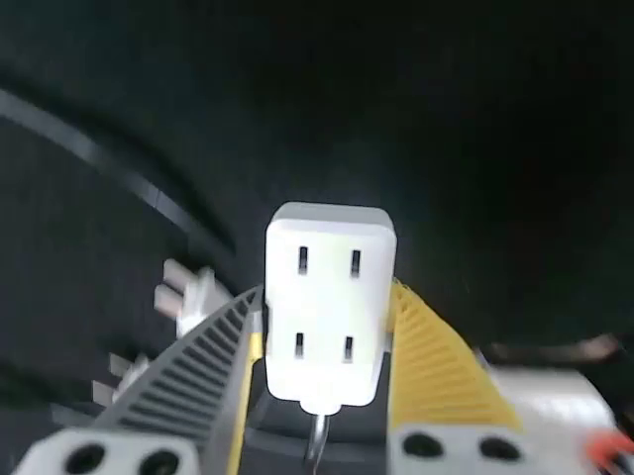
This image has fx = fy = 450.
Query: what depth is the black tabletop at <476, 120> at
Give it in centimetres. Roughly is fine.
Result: 16
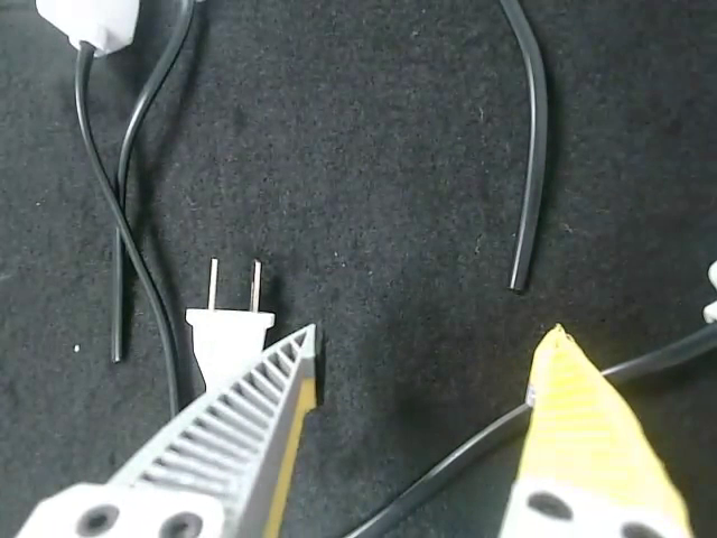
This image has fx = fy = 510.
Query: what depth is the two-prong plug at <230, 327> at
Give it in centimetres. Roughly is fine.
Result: 14
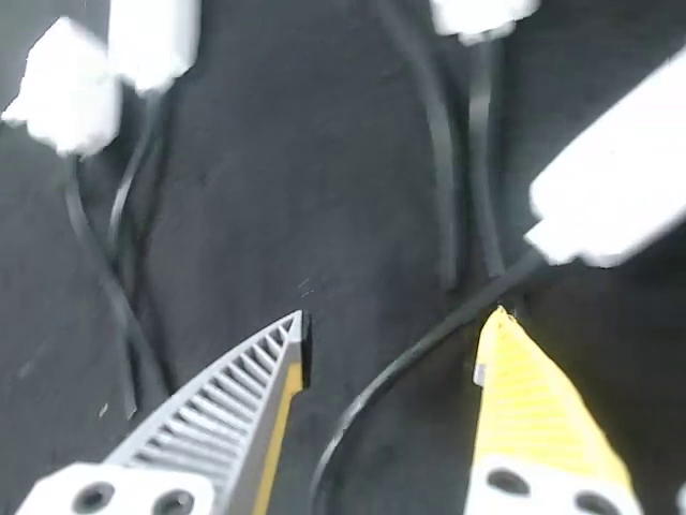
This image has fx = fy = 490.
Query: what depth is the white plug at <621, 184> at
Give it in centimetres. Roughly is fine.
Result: 12
